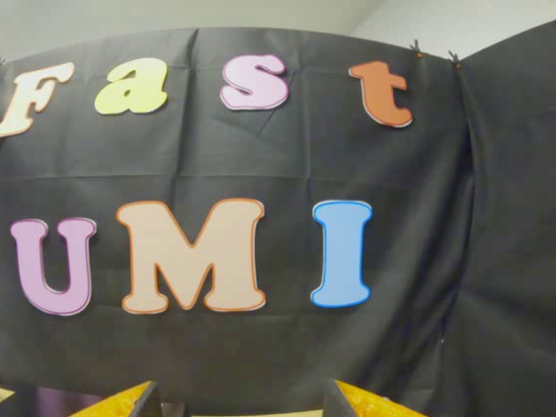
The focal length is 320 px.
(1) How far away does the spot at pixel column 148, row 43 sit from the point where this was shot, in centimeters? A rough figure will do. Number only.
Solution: 88
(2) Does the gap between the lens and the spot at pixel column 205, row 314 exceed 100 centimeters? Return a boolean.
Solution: False
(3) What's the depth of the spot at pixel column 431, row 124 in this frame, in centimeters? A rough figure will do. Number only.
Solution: 93
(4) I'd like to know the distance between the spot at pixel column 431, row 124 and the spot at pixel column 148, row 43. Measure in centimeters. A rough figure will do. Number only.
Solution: 95
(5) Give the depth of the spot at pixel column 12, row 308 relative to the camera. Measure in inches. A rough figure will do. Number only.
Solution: 27
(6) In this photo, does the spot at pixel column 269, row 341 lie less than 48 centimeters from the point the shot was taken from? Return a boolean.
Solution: False
